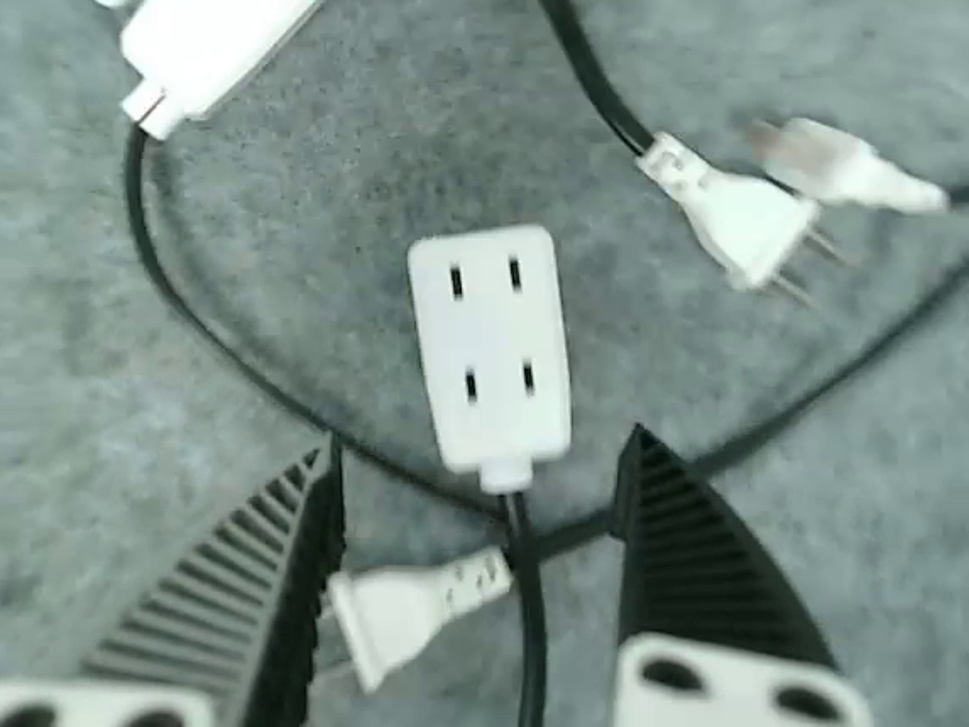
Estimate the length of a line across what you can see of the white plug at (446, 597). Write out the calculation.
Actual size ≈ 3.9 cm
Edges: (346, 635), (509, 575)
Size in pixels = sqrt((509 - 346)^2 + (635 - 575)^2) = 174 px
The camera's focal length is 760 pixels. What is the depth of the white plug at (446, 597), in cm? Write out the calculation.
Depth = focal length * actual size / size in pixels = 760 * 3.9 / 174 = 17.0 cm
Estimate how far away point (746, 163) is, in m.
0.18
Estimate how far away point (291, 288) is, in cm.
17.1
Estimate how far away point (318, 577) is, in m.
0.11
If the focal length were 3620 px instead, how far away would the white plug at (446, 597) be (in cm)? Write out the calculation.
Depth = focal length * actual size / size in pixels = 3620 * 3.9 / 174 = 81.1 cm
